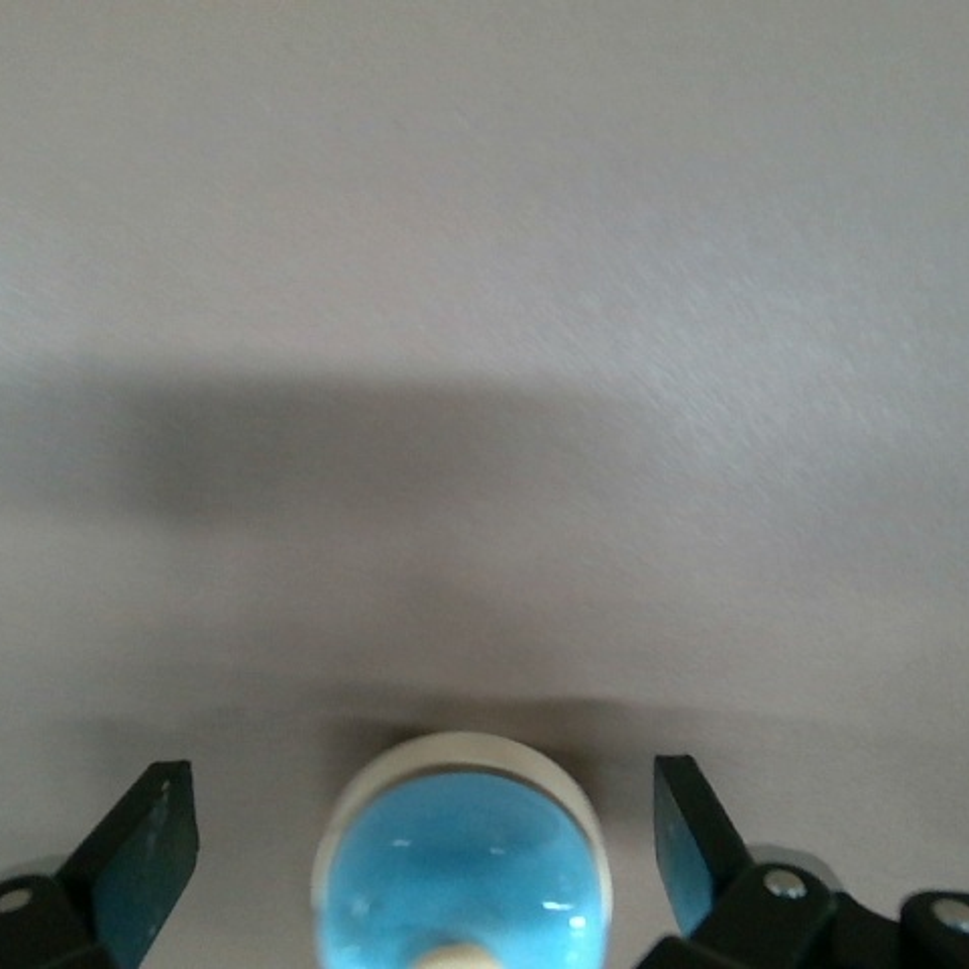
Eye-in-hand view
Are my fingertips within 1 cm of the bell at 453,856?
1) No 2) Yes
1
